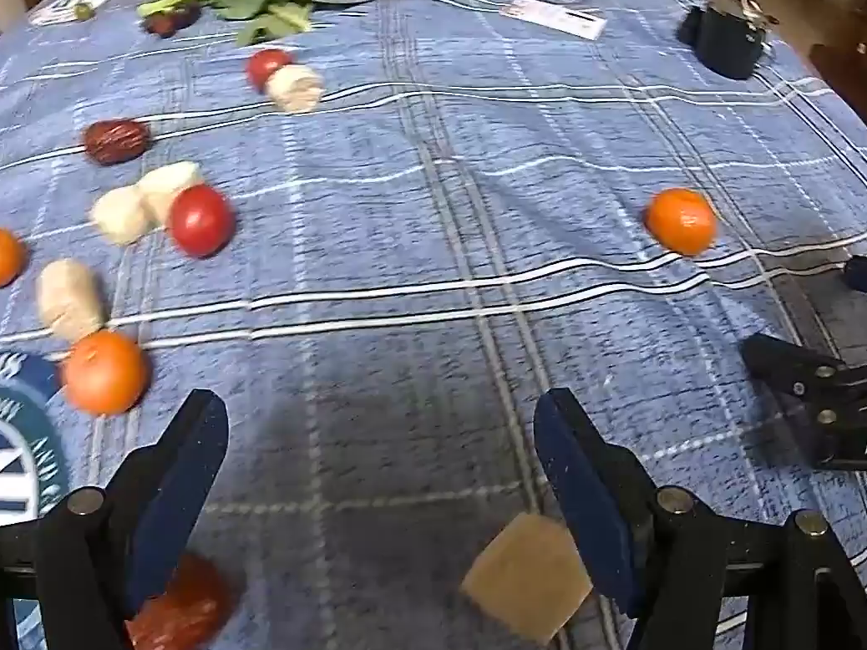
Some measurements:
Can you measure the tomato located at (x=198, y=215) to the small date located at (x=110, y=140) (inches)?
4.2 inches or so.
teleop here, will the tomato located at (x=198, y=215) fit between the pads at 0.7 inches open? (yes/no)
No.
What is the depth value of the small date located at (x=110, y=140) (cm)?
26.6 centimetres, roughly.
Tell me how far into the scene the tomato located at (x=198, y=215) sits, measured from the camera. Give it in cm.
Maybe 21.3 centimetres.
